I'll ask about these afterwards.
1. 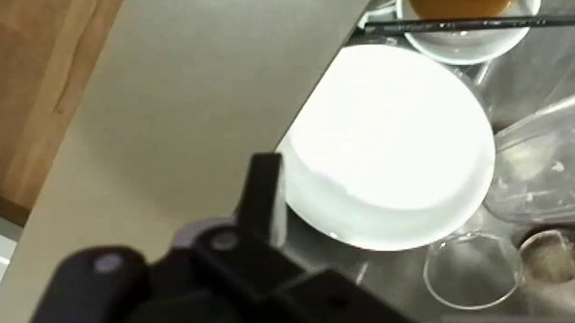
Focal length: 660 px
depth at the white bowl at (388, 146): 48 cm.
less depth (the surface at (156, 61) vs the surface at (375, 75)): The surface at (156, 61).
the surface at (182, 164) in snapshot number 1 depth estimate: 34 cm.
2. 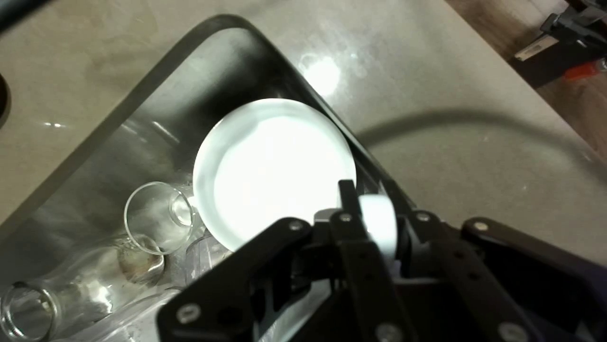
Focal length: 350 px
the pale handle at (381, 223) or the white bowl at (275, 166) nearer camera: The pale handle.
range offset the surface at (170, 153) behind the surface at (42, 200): 11 cm.
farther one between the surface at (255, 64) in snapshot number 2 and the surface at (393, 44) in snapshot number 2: The surface at (255, 64) in snapshot number 2.
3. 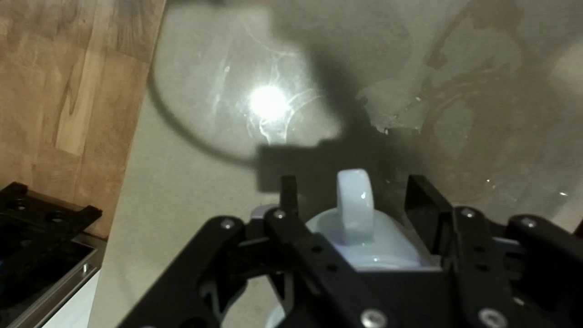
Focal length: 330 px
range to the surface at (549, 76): 17 cm.
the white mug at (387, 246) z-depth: 14 cm.
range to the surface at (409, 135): 18 cm.
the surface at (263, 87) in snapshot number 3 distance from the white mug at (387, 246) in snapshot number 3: 10 cm.
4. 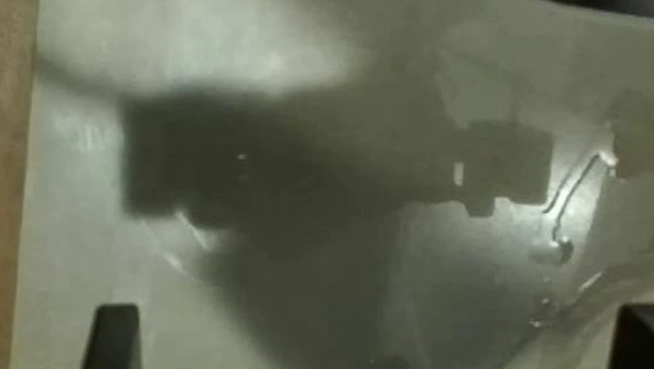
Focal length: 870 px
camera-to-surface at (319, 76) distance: 22 cm.
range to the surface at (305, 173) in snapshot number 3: 19 cm.
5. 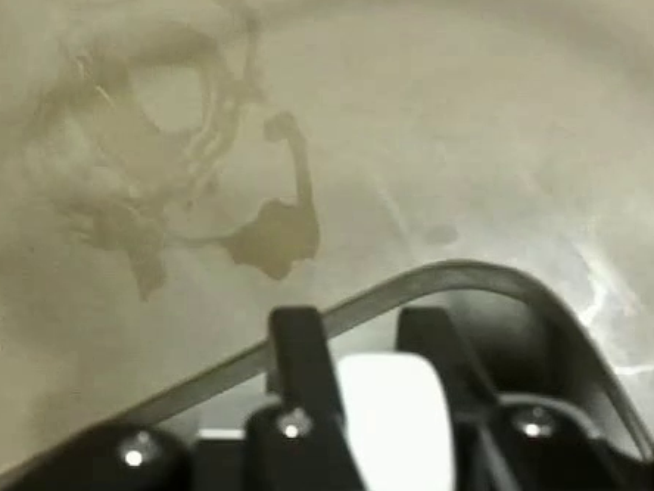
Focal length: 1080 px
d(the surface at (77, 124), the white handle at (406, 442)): 22 cm.
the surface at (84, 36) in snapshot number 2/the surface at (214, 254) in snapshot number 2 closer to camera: The surface at (84, 36) in snapshot number 2.
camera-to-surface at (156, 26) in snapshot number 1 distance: 30 cm.
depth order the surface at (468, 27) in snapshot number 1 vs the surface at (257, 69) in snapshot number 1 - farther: The surface at (468, 27) in snapshot number 1.
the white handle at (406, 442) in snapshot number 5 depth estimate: 15 cm.
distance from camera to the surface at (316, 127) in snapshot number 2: 35 cm.
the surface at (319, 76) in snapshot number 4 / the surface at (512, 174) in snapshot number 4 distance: 5 cm.
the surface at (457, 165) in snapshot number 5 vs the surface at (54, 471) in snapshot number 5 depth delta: 19 cm.
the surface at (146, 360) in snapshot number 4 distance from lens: 24 cm.
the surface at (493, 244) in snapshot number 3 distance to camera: 10 cm.
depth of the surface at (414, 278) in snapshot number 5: 30 cm.
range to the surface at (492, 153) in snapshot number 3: 18 cm.
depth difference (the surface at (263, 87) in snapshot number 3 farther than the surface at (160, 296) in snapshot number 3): 10 cm.
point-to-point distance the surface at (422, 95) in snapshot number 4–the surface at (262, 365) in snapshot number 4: 8 cm.
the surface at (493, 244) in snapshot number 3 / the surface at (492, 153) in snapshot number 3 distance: 10 cm.
